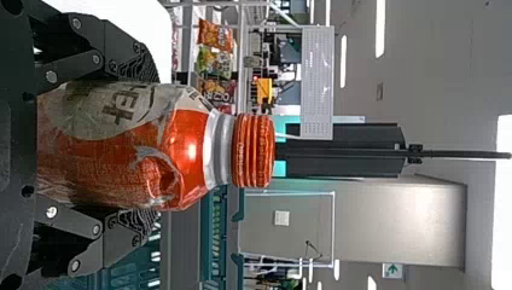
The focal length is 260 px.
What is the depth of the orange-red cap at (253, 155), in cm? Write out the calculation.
Real size ≈ 3.7 cm
Edge pixels: (253, 114), (253, 187)
Apparent size = 187 - 114 = 73 px
Distance from the camera = focal length × real size / apparent size = 260 × 3.7 / 73 = 13.2 cm
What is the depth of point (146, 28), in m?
0.635
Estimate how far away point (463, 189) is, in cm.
218.0
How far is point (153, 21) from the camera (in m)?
0.663
